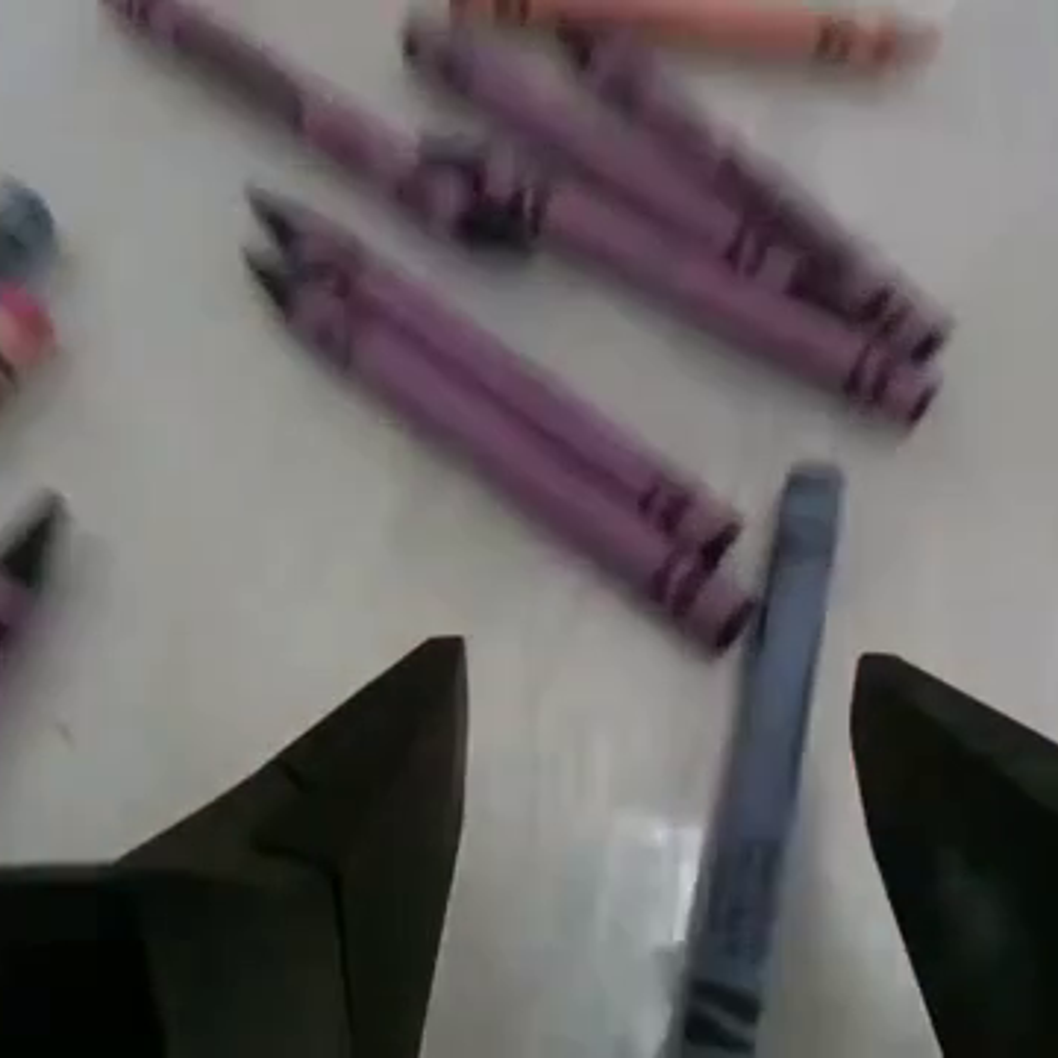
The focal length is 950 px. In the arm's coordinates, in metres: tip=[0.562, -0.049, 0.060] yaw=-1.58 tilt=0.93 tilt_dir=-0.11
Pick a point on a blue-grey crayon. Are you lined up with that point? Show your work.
Blue-grey crayon: pixel (753, 747)
Spot straight below the gripper: (628, 751)
Gap right in the image ≈ 0.016 m
Gap up in the image ≈ -0.002 m
Image right, in the arm's axes = (cos(yaw), sin(yaw)) = (cos(-1.58), sin(-1.58)) = (-0.009, -1.000)
Image up, in the arm's axes = (-sin(yaw), cos(yaw)) = (1.000, -0.009)
Move = gap right × image right + gap up × image up = 0.016 × (-0.009, -1.000) + (-0.002) × (1.000, -0.009) = (-0.002, -0.016) m
Target = tip + move = (0.562, -0.049) + (-0.002, -0.016) = (0.560, -0.065) m
Distance to move = √((-0.002)² + (-0.016)²) = 0.016 m
Lined up (within 0.02 m)? 0.016 < 0.02, so yes
